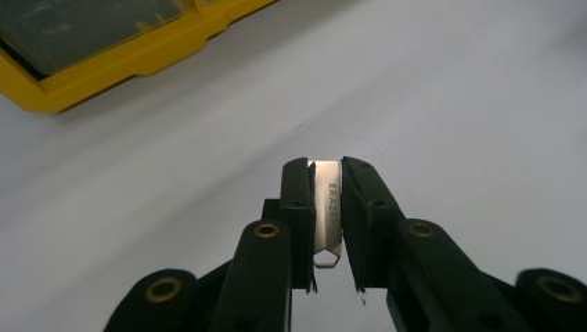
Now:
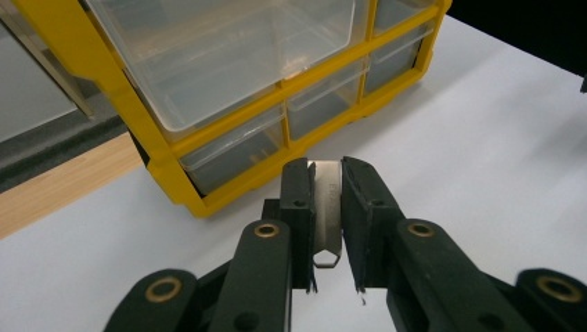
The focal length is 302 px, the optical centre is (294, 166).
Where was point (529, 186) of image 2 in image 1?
[547, 84]
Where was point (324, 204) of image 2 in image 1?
moved
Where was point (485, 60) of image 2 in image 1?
out of view
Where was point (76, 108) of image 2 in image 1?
out of view
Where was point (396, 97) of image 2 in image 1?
out of view
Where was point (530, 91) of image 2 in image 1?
out of view
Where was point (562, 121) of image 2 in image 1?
out of view
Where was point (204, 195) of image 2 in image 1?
[42, 76]
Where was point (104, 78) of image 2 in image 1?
out of view
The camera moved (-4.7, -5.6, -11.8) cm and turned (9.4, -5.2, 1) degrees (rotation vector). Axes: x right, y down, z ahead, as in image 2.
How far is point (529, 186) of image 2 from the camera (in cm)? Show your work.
Match in image 1: (547, 84)
Lens distortion: small
Corrected for the turn = (547, 84) rotated by (-9.4, 5.2, -1) degrees = (587, 126)
Parallax in y = 126 - 186 = -60 px
Pixels from centre = 126 - 166 = -40 px
Depth = (focal length * move down - pixels from centre * move ahead) / parallax = (302 * (-5.6) - (-40) * (-11.8)) / (-60) = (-1691.2 - 472) / (-60) = -2163.2 / (-60) = 36.1 cm
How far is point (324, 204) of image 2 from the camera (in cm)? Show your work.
Match in image 1: it moved, so can't triangulate
Estimated depth ~ 9.7 cm
